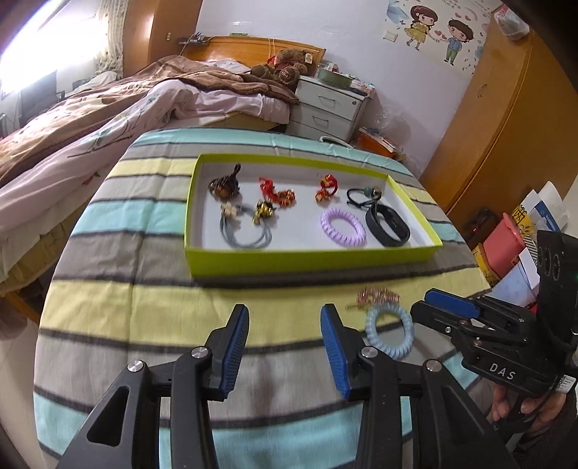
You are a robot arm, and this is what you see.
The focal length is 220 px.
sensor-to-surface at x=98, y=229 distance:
15.8cm
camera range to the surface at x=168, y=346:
12.5cm
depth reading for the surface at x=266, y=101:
92.9cm
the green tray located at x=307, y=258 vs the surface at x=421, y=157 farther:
The surface at x=421, y=157
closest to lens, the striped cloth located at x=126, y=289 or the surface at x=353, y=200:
The striped cloth located at x=126, y=289
